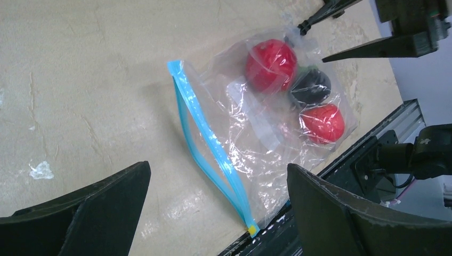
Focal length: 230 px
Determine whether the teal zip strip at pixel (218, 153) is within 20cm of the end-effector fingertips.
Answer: Yes
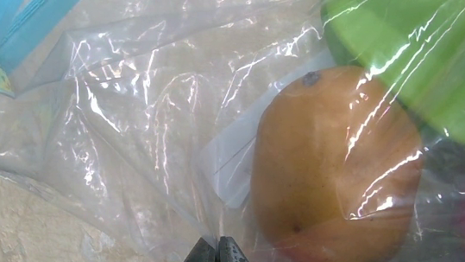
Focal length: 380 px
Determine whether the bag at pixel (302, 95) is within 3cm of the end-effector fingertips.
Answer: No
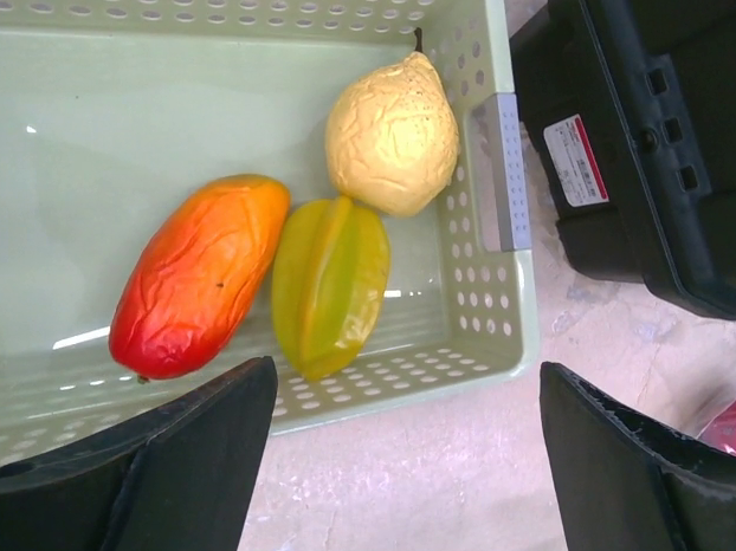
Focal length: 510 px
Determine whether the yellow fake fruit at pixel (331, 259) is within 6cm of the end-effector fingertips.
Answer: No
